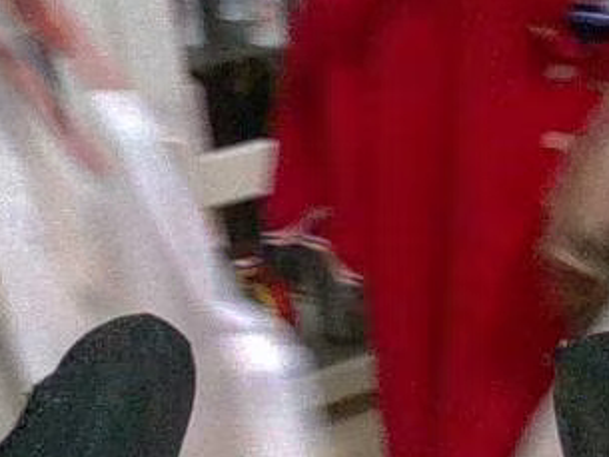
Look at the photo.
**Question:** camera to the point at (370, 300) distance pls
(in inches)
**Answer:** Around 20.9 in

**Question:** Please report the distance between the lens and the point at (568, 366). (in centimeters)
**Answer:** Around 9.8 cm

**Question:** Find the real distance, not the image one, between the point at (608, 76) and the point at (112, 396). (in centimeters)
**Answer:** Around 42.0 cm

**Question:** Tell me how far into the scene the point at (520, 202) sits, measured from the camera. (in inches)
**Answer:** Around 18.7 in

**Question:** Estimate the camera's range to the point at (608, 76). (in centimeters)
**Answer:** Around 44.2 cm

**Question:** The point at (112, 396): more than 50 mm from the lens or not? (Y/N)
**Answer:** Y

